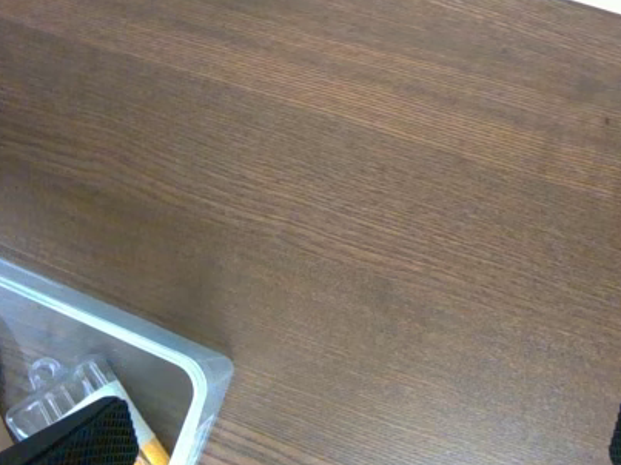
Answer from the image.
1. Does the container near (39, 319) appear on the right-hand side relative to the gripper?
no
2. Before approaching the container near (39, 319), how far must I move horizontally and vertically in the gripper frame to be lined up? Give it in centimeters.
In the gripper frame, pointing the fingers straight at the container near (39, 319) calls for a shift of 24.9cm to the left and 13.8cm down.
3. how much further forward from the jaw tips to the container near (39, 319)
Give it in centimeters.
The approach depth from the fingertips to the container near (39, 319) is about 24.1cm.
